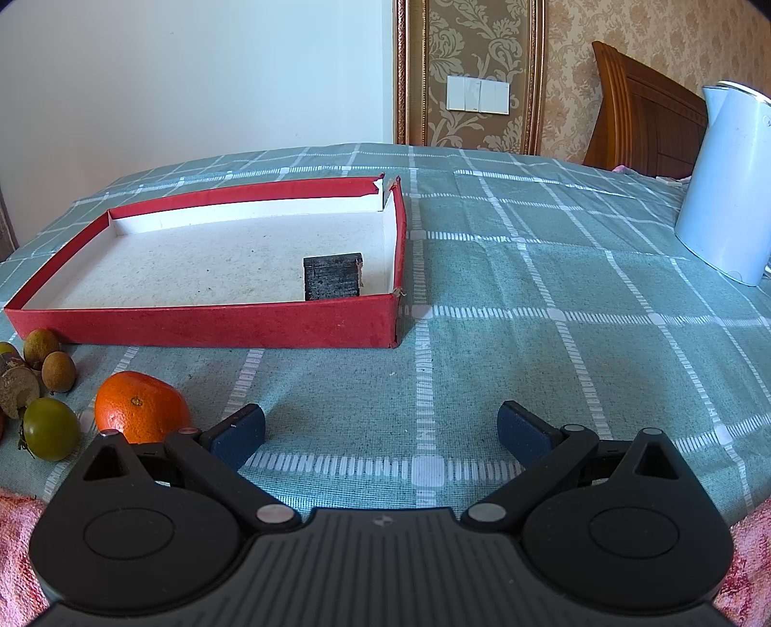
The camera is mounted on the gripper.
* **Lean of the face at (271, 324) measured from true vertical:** 6 degrees
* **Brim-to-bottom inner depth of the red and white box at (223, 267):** 3.1 cm
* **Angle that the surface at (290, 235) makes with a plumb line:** 87 degrees
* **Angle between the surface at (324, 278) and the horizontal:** 39 degrees
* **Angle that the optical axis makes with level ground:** 38 degrees
